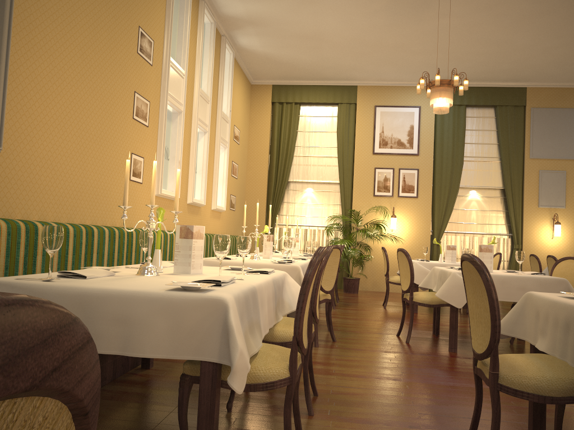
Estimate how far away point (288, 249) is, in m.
5.120
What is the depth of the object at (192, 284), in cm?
213.3
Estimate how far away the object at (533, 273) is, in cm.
506.1
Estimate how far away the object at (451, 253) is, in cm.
765.9
